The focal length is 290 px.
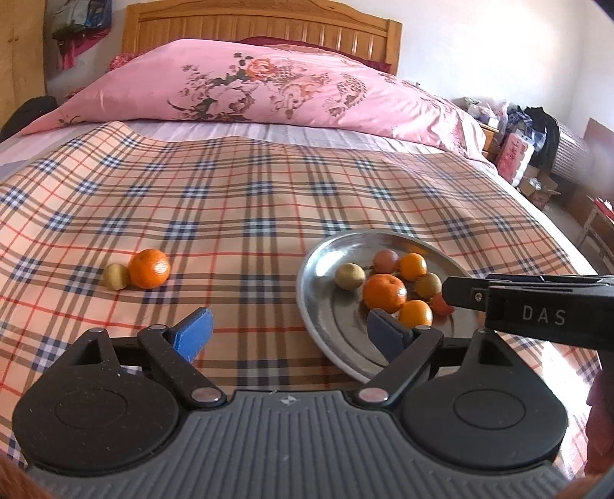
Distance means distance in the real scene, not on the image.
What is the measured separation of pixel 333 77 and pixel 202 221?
70.9 centimetres

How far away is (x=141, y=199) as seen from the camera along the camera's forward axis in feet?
1.283

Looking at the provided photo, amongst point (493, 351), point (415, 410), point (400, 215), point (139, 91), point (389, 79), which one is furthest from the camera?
point (389, 79)

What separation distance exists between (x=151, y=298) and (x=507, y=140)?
273.1 cm

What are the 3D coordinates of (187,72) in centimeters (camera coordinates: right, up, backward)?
(-29.9, 48.2, -66.6)

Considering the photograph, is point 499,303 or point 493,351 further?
point 499,303

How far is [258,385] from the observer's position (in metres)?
0.200

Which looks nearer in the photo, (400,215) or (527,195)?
(400,215)

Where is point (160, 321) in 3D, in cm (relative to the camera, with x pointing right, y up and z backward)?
(-12.2, -7.3, -23.8)

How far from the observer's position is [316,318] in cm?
24.7

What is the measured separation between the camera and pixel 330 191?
17.37 inches

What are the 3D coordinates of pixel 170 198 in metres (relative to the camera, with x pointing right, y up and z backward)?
(-0.184, 0.067, -0.402)

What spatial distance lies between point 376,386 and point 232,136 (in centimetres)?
64.2

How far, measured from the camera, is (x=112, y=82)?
2.029ft

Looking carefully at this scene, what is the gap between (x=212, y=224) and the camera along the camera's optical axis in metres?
0.362

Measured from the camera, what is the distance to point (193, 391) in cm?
6.1

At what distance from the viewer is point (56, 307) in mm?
217

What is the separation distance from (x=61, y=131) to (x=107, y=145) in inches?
16.67

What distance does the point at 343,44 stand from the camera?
63.76 inches

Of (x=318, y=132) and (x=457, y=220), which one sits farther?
(x=318, y=132)

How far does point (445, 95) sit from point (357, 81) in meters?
1.615

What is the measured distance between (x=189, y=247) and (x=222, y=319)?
115 millimetres

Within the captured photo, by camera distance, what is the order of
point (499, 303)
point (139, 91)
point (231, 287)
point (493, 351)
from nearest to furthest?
point (493, 351) < point (499, 303) < point (231, 287) < point (139, 91)
